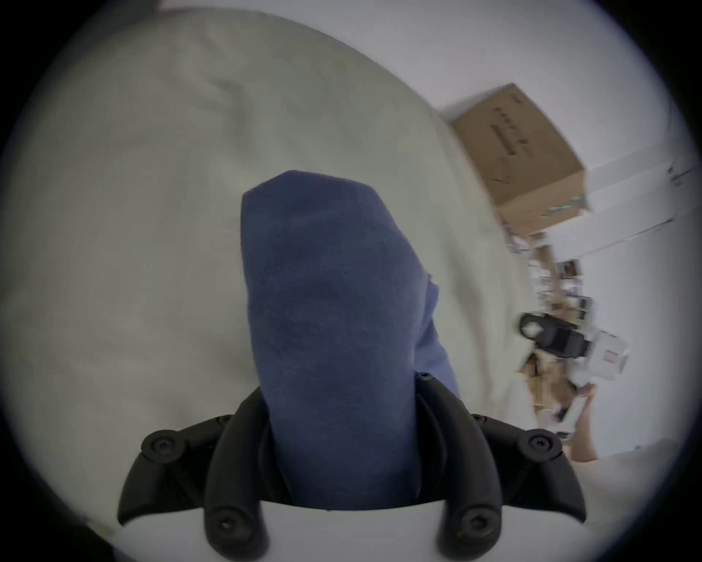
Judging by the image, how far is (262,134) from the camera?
15.2 centimetres

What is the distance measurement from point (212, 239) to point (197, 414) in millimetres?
111

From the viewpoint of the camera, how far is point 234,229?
0.125m

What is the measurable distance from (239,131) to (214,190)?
0.072 meters

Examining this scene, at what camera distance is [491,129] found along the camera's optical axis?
2.245 ft

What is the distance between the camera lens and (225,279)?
11.6 cm

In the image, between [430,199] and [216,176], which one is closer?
[216,176]

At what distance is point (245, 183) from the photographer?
13.5 cm

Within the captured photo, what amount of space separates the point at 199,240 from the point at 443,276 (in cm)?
27.5

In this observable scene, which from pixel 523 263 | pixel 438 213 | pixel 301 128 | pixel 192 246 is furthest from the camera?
pixel 523 263

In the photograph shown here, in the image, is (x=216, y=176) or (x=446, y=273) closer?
(x=216, y=176)

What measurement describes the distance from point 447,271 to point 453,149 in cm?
62.7

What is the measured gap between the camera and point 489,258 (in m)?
0.441

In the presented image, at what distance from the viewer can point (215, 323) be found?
10.7 centimetres

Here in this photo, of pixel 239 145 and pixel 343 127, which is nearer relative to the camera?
pixel 239 145

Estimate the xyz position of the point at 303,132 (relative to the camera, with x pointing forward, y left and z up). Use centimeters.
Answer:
(18.2, 5.1, 16.0)

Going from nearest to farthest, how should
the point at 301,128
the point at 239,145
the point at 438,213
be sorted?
the point at 239,145 < the point at 301,128 < the point at 438,213

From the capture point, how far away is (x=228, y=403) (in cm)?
9.9

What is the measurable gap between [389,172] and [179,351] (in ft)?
0.969

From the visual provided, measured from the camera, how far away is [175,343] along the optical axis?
0.292 ft

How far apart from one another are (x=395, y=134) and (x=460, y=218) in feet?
0.690

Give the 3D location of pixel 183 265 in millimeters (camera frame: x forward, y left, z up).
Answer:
(101, 103, 10)

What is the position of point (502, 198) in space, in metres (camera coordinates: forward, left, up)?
(0.698, -0.656, 0.363)
